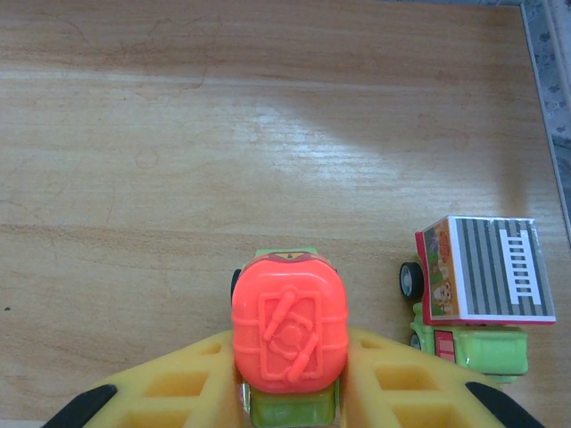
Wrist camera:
**Question:** With the point at (44, 278) as zero, what's the depth of the point at (37, 20), in metres? A rough figure will do. Digits only.
**Answer:** 0.04

**Question:** Is the point at (387, 197) nearer the camera than the point at (352, 333) is? (Y/N)
**Answer:** N

**Question:** The point at (46, 15) or the point at (111, 184), farther from camera?
**Answer:** point at (46, 15)

**Question:** What is the distance between the camera and the point at (533, 245), in metres? A rough figure will do. Digits only.
**Answer:** 0.10

**Question:** Length of the straight line joining the point at (111, 184) and the point at (37, 20), in metres? A rough figure will do. Digits only.
**Answer:** 0.10

